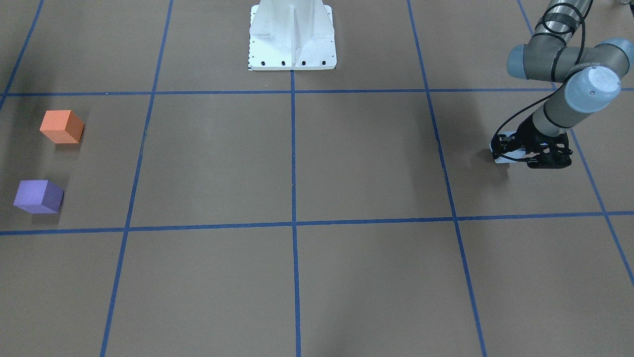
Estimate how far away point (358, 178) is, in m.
0.89
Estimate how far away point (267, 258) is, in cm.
79.9
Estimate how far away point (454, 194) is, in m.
0.89
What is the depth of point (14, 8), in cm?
107.1
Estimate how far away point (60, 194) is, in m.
0.83
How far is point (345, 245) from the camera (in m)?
0.82
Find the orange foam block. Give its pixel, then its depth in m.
(60, 126), 0.843 m
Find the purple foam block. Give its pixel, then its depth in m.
(33, 196), 0.770 m
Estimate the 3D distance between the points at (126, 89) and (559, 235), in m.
1.22
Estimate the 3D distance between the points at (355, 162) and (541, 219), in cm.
49.6
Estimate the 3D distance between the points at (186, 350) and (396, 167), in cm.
65.5
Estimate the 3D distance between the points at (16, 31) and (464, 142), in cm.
136.1
